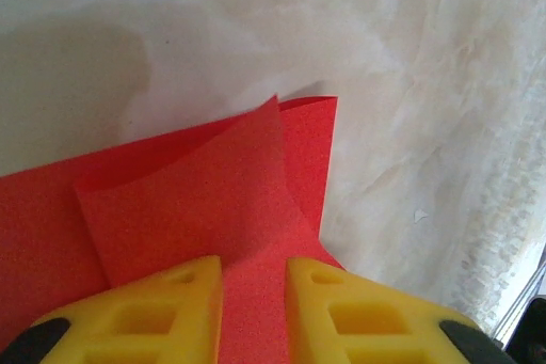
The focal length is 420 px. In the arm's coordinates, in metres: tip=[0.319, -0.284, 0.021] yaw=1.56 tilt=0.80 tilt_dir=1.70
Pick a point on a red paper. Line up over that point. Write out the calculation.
Red paper: pixel (192, 206)
Spot straight below the gripper: (238, 268)
Offset right in the picture ~ -0.011 m
Offset up in the picture ~ 0.021 m
Picture right, in the arm's axes = (cos(yaw), sin(yaw)) = (cos(1.56), sin(1.56)) = (0.011, 1.000)
Picture up, in the arm's axes = (-sin(yaw), cos(yaw)) = (-1.000, 0.011)
Move = offset right * picture right + offset up * picture up = -0.011 * (0.011, 1.000) + 0.021 * (-1.000, 0.011) = (-0.021, -0.011) m
New position = tip + move = (0.319, -0.284) + (-0.021, -0.011) = (0.298, -0.295) m
Length of the move = sqrt((-0.021)**2 + (-0.011)**2) = 0.024 m
Lined up before moving (within 0.02 m)? 0.024 >= 0.02, so no
